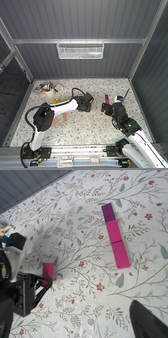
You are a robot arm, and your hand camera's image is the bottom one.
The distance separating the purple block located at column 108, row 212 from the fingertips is 29.9 centimeters.
